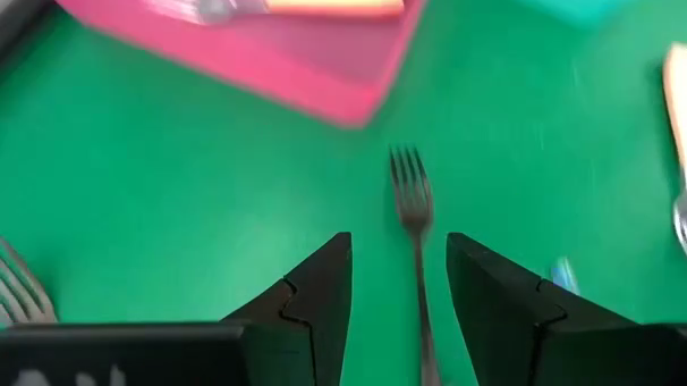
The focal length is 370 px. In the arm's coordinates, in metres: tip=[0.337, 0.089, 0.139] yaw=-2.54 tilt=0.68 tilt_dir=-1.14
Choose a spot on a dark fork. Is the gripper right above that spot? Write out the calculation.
Dark fork: pixel (414, 209)
Where the gripper would land: (354, 280)
Error right in the image ≈ 0.041 m
Error up in the image ≈ 0.049 m
Image right, in the arm's axes = (cos(yaw), sin(yaw)) = (cos(-2.54), sin(-2.54)) = (-0.824, -0.566)
Image up, in the arm's axes = (-sin(yaw), cos(yaw)) = (0.566, -0.824)
Move = error right * image right + error up * image up = 0.041 * (-0.824, -0.566) + 0.049 * (0.566, -0.824) = (-0.006, -0.064) m
Target = tip + move = (0.337, 0.089) + (-0.006, -0.064) = (0.331, 0.025) m
Length of the move = sqrt((-0.006)^2 + (-0.064)^2) = 0.064 m
Lined up (within 0.02 m)? 0.064 >= 0.02, so no
